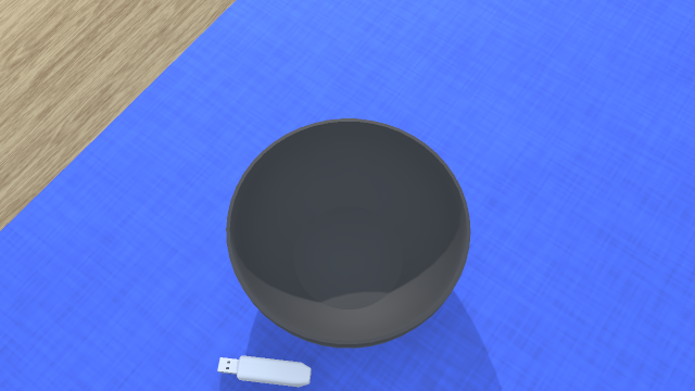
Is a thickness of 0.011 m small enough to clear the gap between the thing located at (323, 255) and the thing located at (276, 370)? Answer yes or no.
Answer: yes
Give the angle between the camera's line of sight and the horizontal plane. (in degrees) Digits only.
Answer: 65
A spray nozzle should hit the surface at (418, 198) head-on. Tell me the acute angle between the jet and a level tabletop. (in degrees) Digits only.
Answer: 38
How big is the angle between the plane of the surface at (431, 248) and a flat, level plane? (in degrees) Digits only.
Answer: 46
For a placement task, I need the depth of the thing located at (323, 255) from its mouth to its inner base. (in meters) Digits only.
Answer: 0.054
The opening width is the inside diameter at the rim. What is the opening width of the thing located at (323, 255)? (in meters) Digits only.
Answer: 0.133
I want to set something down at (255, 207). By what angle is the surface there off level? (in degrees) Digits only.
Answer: 63
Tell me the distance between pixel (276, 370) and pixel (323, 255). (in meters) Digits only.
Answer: 0.078
